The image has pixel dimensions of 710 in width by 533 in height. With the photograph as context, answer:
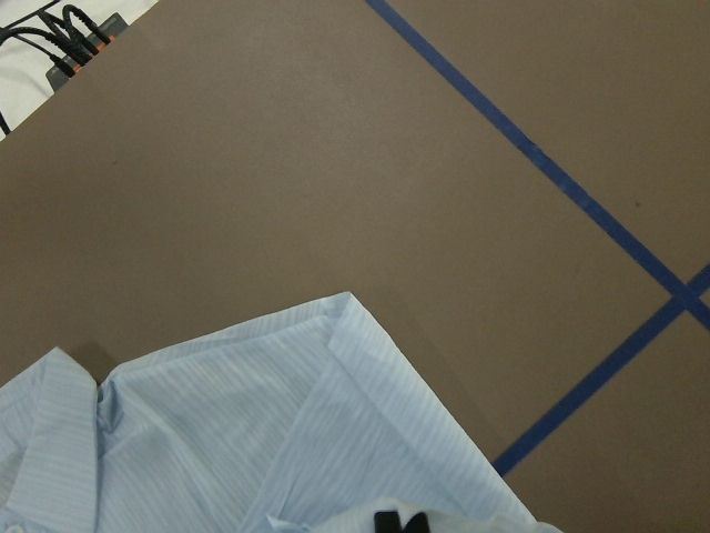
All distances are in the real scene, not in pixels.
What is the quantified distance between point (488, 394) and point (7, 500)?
0.322 m

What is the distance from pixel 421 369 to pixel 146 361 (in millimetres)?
181

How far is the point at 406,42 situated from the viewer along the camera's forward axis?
14.12 inches

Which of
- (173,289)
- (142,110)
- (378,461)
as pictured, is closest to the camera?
(378,461)

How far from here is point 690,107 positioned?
1.058 ft

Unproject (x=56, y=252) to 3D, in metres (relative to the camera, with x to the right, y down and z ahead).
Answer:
(-0.214, -0.009, 0.366)

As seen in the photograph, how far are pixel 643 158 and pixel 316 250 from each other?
0.215 metres

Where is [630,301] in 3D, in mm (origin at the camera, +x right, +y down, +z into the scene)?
(164, 22, 307)

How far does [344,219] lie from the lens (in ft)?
1.119

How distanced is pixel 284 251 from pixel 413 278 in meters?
0.087

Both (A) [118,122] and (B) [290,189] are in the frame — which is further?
(A) [118,122]

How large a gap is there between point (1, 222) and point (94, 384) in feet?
0.476

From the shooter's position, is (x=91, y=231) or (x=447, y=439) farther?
(x=91, y=231)

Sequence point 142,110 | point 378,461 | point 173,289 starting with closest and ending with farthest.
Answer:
point 378,461, point 173,289, point 142,110

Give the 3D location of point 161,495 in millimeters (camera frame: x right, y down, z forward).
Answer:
(-123, 145, 323)

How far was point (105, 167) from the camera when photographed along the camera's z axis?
37.3cm

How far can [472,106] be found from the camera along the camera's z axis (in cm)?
34.3

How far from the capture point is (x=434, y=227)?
332 millimetres

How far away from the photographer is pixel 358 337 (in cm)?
32.2

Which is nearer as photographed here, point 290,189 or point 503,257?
point 503,257

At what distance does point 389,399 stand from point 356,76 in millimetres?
220

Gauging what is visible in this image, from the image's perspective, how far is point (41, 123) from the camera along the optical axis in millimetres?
387

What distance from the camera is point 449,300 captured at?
0.322 metres
